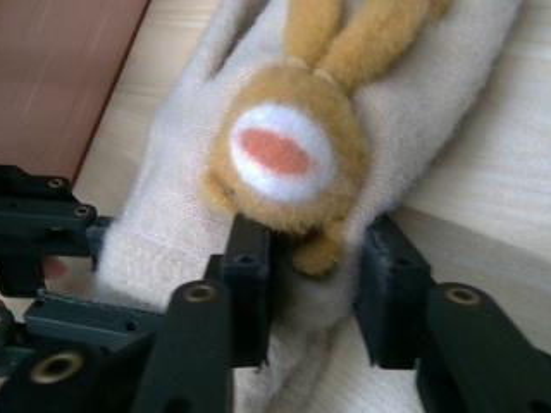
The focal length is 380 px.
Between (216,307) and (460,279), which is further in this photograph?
(460,279)

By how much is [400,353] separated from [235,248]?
0.038 meters

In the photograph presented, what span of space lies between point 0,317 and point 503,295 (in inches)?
4.61

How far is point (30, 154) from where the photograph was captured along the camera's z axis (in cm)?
20.7

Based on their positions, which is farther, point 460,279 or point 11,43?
point 11,43

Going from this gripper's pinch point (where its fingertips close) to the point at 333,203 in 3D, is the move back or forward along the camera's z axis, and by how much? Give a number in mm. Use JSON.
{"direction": "back", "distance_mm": 29}

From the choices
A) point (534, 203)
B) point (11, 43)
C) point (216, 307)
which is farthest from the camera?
point (11, 43)

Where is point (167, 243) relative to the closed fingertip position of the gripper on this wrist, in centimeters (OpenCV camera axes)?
(-4.1, 0.5, 0.2)

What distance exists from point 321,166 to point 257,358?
0.045 meters

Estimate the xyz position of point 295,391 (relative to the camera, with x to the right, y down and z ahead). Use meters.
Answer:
(0.006, 0.053, 0.108)

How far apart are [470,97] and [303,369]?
8.7 centimetres

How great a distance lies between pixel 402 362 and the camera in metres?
0.073

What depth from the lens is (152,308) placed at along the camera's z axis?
0.101 meters

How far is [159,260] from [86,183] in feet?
0.466

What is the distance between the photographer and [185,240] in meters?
0.111

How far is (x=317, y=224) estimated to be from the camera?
0.083 m

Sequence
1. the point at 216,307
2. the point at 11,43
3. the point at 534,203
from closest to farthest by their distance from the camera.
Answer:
1. the point at 216,307
2. the point at 534,203
3. the point at 11,43

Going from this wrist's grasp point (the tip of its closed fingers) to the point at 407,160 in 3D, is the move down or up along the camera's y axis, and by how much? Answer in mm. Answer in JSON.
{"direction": "up", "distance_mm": 18}

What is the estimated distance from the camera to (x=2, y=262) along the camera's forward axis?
0.146 meters

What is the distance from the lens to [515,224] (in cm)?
9.0

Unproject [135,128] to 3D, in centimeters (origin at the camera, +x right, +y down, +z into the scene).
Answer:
(-7.9, -4.4, 21.0)

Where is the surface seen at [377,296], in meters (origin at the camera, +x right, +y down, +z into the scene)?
(0.020, 0.017, 0.072)

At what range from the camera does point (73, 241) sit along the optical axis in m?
0.138

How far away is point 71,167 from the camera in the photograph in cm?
22.8

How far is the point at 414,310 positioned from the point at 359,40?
0.206ft

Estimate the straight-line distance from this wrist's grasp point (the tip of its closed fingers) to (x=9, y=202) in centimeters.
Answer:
10.2
